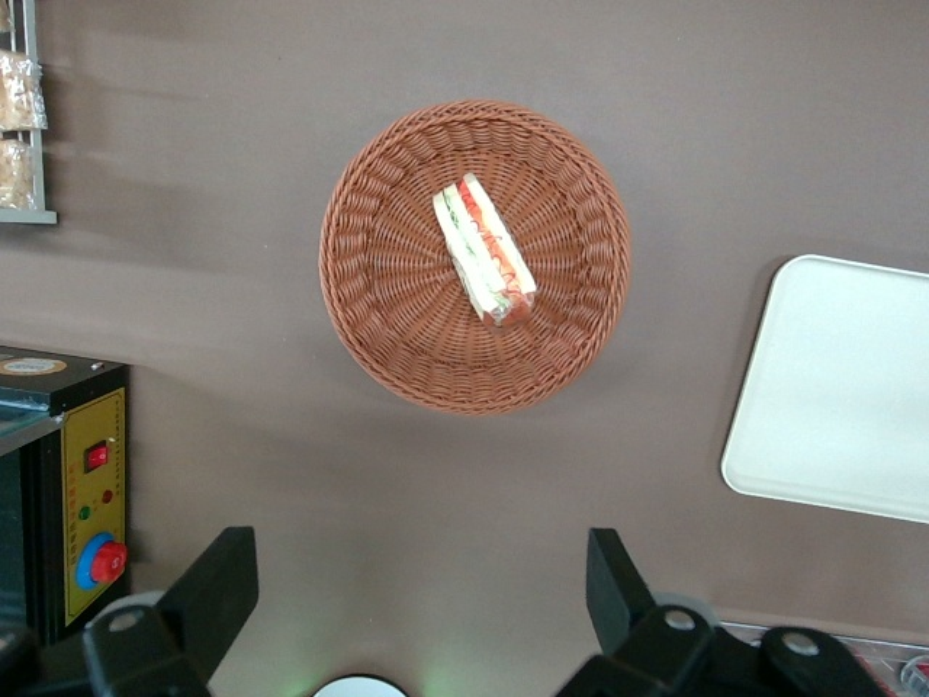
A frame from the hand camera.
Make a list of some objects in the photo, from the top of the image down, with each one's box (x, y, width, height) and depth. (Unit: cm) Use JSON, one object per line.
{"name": "brown wicker basket", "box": [319, 100, 311, 315], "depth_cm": 58.1}
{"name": "wrapped sandwich", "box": [433, 173, 103, 154], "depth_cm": 47.5}
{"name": "white tray", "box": [721, 256, 208, 267], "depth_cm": 61.0}
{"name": "black yellow machine", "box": [0, 346, 129, 297], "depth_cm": 51.8}

